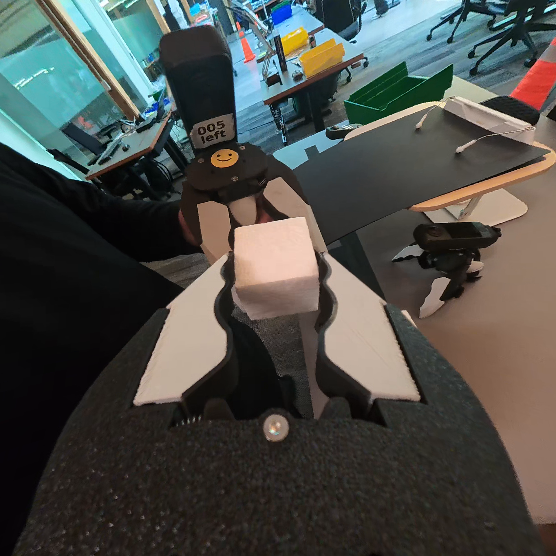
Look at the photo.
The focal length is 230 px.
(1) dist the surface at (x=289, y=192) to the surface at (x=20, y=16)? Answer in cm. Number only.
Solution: 627.3
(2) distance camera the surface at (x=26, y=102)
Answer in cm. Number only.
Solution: 366.2
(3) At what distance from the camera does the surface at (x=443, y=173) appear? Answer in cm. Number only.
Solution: 39.5
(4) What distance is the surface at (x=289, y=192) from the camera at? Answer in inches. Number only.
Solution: 7.7
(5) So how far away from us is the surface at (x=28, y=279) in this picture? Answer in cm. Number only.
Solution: 20.2
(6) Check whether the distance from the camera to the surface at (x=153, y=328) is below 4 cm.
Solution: No.
